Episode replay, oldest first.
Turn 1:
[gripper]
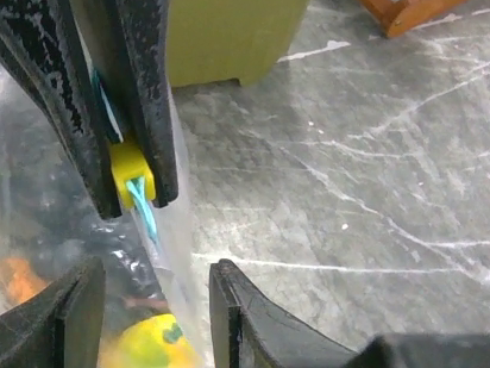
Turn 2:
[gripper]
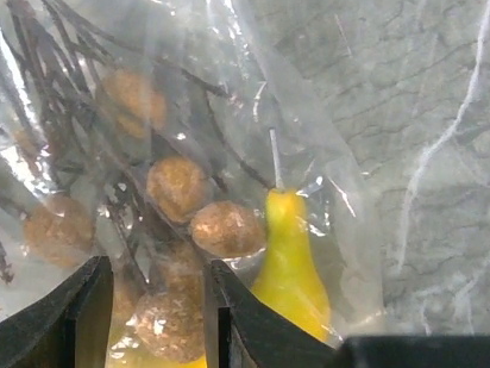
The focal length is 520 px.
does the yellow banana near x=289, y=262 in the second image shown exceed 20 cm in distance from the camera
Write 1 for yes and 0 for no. 0
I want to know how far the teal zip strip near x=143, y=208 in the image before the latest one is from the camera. About 12.1 cm.
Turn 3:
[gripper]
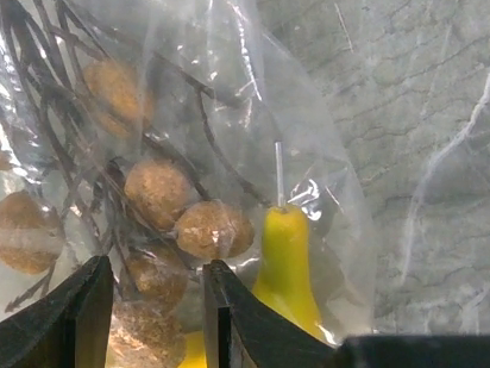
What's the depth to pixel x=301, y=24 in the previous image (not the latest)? It's roughly 15.9 cm from the lens.
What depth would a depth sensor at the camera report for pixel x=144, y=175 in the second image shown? I'd estimate 16.9 cm.
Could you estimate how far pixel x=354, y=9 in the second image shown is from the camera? The depth is 15.4 cm.
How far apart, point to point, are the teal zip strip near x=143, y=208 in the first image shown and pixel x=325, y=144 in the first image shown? ~32.7 cm
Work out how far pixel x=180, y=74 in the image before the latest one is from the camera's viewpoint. Close to 17.0 cm.
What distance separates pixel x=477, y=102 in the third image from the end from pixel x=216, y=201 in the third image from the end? Somewhere around 24.8 cm.
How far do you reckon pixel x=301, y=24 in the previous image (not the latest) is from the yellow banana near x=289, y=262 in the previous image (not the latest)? roughly 7.4 cm
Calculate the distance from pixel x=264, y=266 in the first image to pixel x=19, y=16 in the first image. ~30.9 cm
